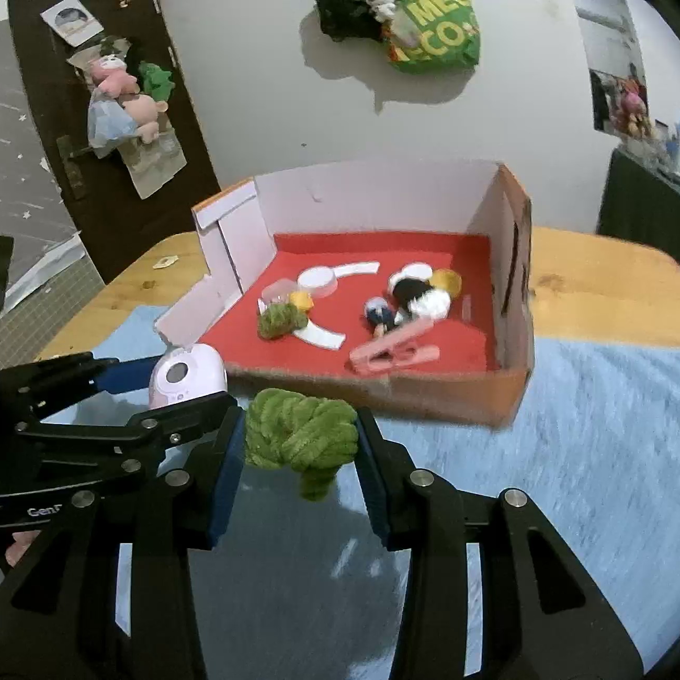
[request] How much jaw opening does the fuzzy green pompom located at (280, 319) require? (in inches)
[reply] 1.1 inches
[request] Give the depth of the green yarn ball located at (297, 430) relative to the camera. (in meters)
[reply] 0.103 meters
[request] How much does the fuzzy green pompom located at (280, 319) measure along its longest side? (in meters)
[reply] 0.038 meters
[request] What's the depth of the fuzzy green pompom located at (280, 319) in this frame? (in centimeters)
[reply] 26.3 centimeters
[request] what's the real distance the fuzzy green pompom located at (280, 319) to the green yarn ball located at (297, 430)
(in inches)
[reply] 6.5 inches
